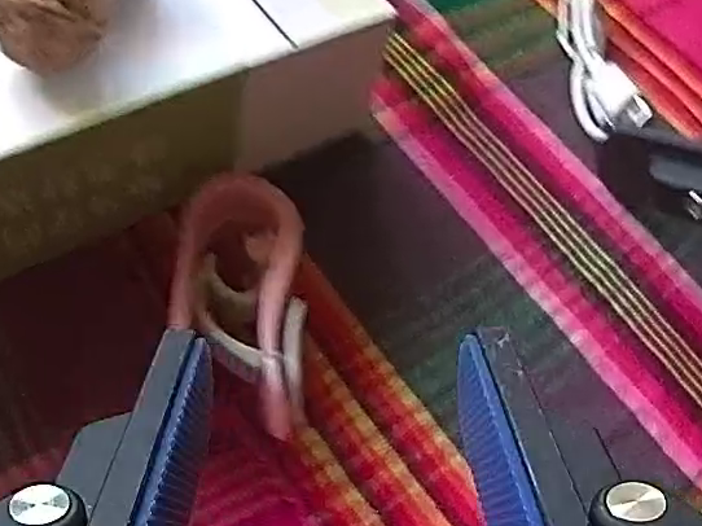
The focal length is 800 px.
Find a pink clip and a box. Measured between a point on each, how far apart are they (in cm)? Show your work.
Pink clip: pixel (241, 228), depth ≈ 15.9 cm
Box: pixel (270, 58), depth ≈ 15.0 cm
Offset in the image plane ≈ 3.4 cm
Depth offset = 15.9 − 15.0 = 0.9 cm
Distance = √(offset in the image plane² + depth offset²) = √(3.4² + 0.9²) = 3.5 cm
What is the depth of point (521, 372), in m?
0.104
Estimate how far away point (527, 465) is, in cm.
8.6
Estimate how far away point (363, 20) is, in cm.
16.1
